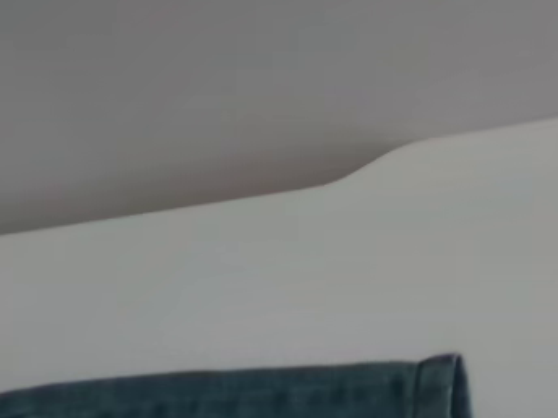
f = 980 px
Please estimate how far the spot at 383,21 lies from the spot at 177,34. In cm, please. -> ~10.5 cm.
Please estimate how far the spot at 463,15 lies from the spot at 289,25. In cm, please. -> ~8.4 cm.
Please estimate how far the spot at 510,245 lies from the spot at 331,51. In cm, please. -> ~13.1 cm.
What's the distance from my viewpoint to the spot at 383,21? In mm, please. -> ~470 mm.
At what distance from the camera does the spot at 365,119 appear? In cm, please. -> ~52.4 cm.
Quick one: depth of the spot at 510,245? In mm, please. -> ~455 mm.
